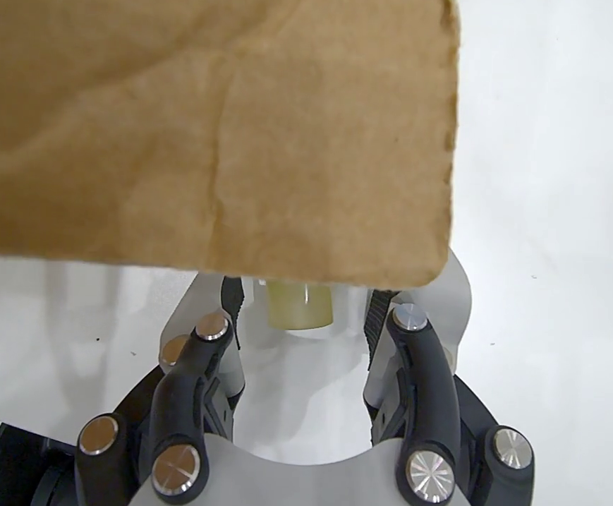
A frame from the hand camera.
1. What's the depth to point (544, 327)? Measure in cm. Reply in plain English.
Seen from the camera, point (544, 327) lies at a depth of 14 cm.
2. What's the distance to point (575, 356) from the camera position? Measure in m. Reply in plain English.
The estimated depth of point (575, 356) from the camera is 0.14 m.
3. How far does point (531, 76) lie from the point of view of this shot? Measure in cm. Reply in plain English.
In this image, the depth of point (531, 76) is roughly 14 cm.
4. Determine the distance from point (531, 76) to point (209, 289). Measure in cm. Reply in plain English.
The Euclidean distance from point (531, 76) to point (209, 289) measures 16 cm.
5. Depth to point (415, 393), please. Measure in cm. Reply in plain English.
The camera is separated from point (415, 393) by 7 cm.
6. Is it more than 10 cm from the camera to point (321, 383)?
Yes
